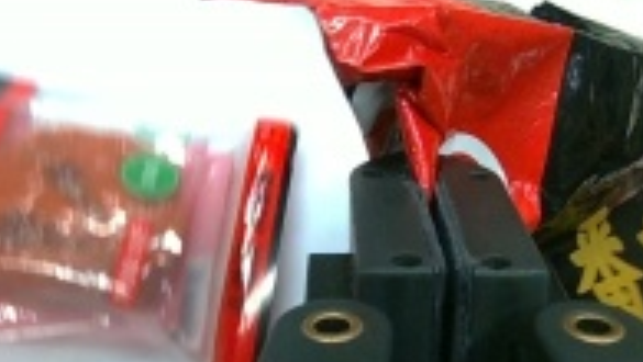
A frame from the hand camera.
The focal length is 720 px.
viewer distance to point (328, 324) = 8 centimetres
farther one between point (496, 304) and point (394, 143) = Point (394, 143)
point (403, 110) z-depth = 11 centimetres
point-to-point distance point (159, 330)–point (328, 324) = 13 centimetres
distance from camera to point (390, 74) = 12 centimetres
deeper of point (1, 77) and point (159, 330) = Point (1, 77)
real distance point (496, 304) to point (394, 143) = 5 centimetres
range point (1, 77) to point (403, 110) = 19 centimetres
